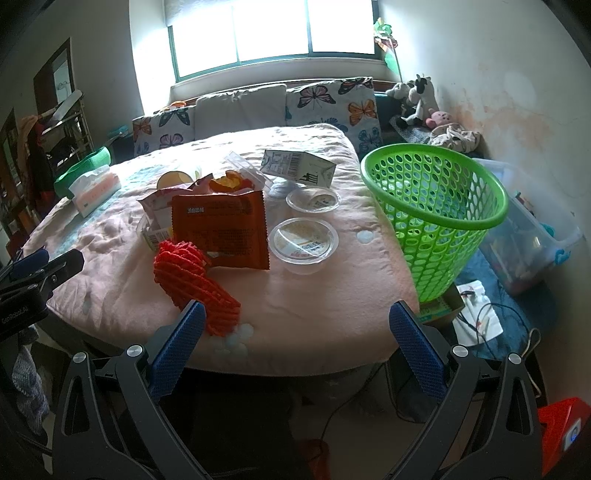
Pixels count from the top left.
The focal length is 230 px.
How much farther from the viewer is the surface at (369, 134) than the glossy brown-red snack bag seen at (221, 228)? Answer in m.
Roughly 0.988 metres
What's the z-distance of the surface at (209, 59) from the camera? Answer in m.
Roughly 1.588 metres
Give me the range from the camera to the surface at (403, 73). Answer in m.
Roughly 1.251 metres
